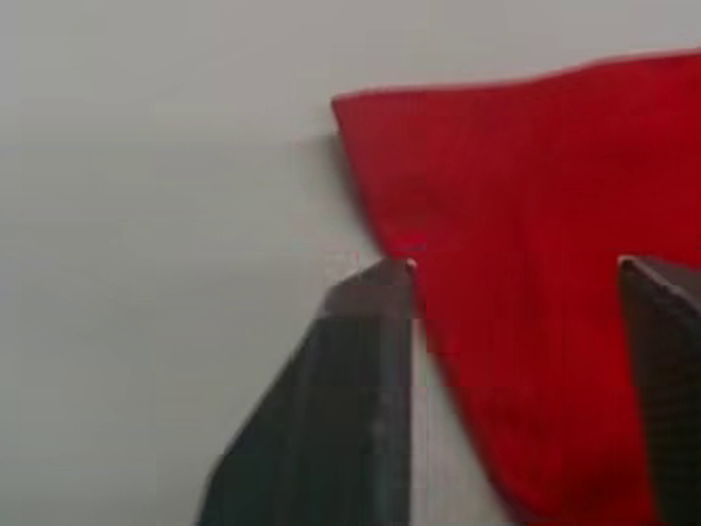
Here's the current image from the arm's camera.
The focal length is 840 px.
how far the spot at pixel (298, 459) from the spot at pixel (294, 256)
I need it in cm. Just the number.
Answer: 7.9
Tell me by how much the spot at pixel (558, 176) is farther from the camera than the spot at pixel (391, 326). I need it in cm. Just the number.
Answer: 7.0
How far from the camera would you say the spot at pixel (661, 146) is in cm? Just the number.
Answer: 14.8
